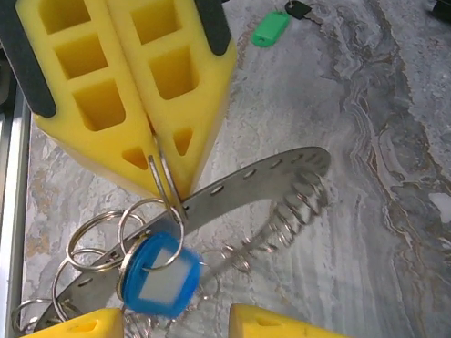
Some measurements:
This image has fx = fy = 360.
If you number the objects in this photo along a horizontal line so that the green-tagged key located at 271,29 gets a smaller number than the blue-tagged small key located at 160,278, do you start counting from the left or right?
right
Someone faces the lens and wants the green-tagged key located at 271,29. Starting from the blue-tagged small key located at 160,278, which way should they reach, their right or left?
left
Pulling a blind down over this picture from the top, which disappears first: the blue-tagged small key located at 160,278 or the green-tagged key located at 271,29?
the green-tagged key
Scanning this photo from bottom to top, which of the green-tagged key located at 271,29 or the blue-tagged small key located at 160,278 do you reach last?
the green-tagged key
